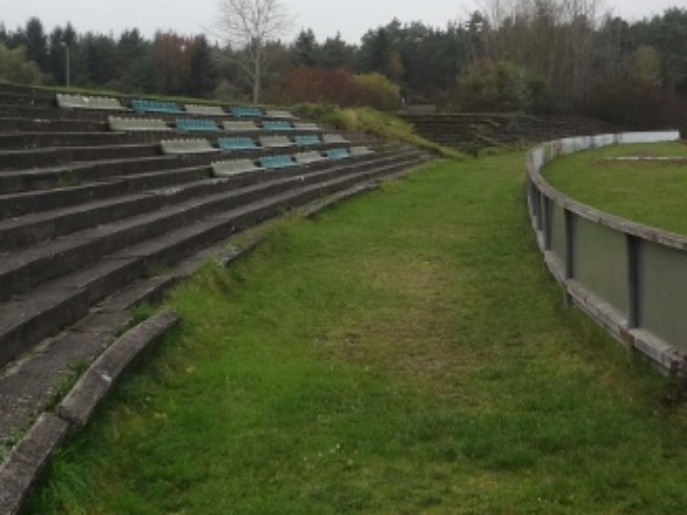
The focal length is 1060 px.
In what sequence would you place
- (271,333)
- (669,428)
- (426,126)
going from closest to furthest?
(669,428), (271,333), (426,126)

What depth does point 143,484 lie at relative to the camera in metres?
5.29

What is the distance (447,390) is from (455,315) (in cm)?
271

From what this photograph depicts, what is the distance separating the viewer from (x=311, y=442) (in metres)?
5.88

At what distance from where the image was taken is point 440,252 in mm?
14145

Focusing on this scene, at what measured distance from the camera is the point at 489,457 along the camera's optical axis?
563 cm

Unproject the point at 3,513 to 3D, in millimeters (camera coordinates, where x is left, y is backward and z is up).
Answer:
(1256, -4141, -943)

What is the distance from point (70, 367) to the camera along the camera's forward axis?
628 centimetres

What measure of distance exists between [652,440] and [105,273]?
16.1 ft

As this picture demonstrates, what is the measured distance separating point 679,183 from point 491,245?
1054 cm

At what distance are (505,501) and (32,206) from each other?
259 inches

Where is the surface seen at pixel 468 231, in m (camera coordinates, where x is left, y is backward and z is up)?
(-1.98, -16.58, 0.42)

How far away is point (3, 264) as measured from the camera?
7.91 meters

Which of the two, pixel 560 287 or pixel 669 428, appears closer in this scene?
pixel 669 428

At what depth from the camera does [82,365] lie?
6358 mm

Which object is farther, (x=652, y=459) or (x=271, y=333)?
(x=271, y=333)

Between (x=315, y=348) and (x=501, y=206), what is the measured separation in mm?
13045

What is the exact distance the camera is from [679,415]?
5.89m

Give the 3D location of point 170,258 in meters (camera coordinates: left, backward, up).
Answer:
(1.72, -10.81, 0.01)

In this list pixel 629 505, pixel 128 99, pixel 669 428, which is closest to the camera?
pixel 629 505

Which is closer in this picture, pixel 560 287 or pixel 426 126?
pixel 560 287

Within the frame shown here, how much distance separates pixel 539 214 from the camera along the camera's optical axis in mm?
13640

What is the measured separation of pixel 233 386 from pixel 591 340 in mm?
2769
